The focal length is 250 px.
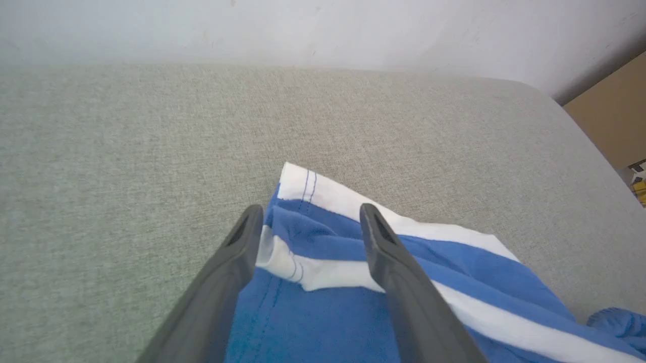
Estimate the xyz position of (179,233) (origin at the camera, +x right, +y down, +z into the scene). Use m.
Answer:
(-0.079, 0.033, 0.139)

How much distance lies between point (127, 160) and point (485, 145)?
324 mm

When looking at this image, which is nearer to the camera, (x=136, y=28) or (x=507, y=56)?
(x=136, y=28)

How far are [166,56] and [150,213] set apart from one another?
0.891ft

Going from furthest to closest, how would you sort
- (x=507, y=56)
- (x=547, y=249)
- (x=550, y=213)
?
(x=507, y=56), (x=550, y=213), (x=547, y=249)

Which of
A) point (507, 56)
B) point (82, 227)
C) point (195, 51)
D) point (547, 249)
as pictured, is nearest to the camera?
point (82, 227)

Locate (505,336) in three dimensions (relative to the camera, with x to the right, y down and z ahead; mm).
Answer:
(94, 83, 123)

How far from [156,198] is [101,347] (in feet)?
0.245

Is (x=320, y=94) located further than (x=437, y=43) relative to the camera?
No

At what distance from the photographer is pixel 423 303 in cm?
6.3

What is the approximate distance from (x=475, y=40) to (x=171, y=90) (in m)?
0.480

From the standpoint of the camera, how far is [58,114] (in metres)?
0.159

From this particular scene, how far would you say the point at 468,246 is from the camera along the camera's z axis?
166 millimetres

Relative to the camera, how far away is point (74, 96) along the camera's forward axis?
0.560 feet

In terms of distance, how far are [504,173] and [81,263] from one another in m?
0.342

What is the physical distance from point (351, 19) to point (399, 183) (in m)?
0.258

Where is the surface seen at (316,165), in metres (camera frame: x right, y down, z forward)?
(-0.004, -0.007, 0.191)

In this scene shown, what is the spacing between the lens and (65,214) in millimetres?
128

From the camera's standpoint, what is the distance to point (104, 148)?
0.154m

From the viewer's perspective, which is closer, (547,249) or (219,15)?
(547,249)

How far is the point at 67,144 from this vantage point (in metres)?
0.149

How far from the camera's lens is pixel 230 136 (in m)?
0.186

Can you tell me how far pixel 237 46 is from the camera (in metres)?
0.334
